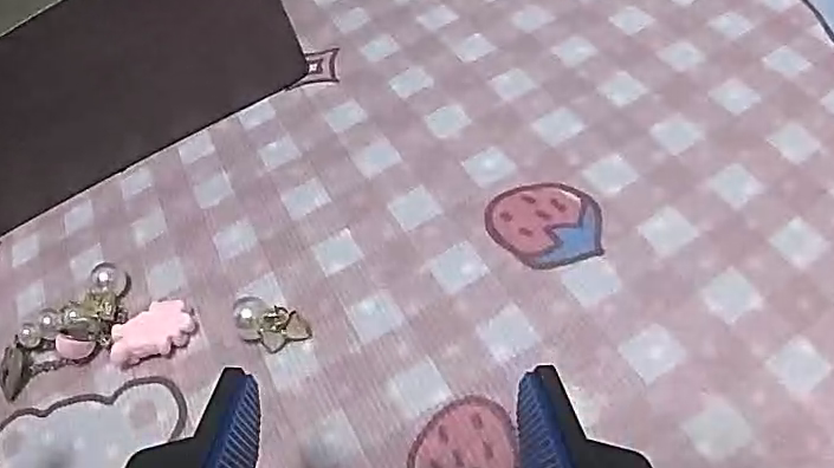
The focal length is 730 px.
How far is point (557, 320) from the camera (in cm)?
16.9
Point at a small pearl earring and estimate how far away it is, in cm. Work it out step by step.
Position in the image: (269, 322)
Endpoints: (233, 309), (303, 341)
Span in pixels = √((303 - 233)² + (341 - 309)²) = 77 px
Real span ≈ 2.0 cm
Depth = focal length · real span / span in pixels = 730 · 2.0 / 77 = 19.0 cm
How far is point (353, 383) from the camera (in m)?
0.172
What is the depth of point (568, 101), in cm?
21.4
